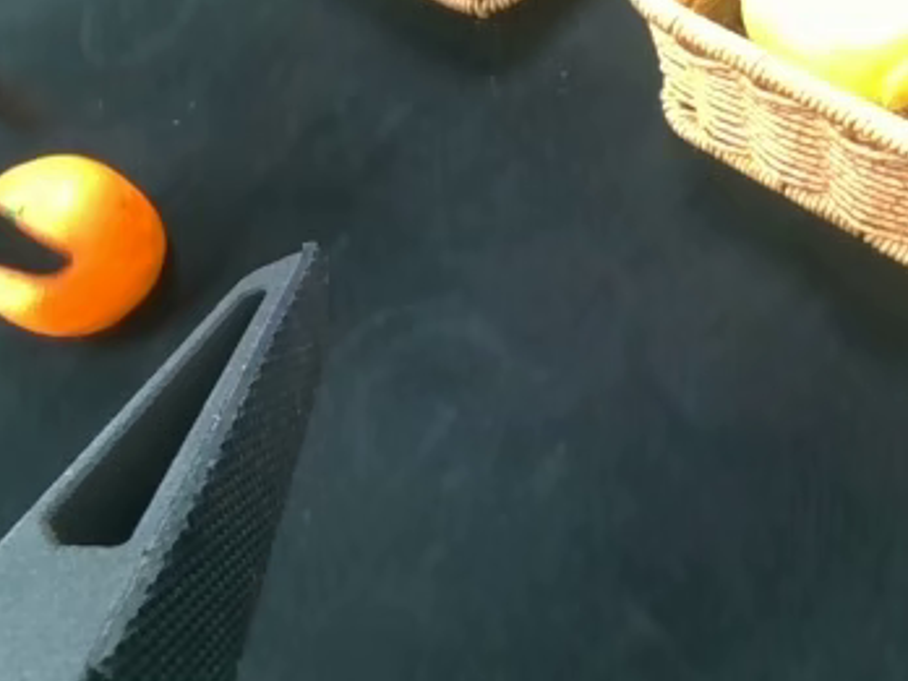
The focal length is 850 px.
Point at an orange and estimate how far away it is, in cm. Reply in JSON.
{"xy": [66, 196], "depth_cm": 33.2}
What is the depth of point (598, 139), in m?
0.33
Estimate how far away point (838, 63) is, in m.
0.26
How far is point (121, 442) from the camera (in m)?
0.09
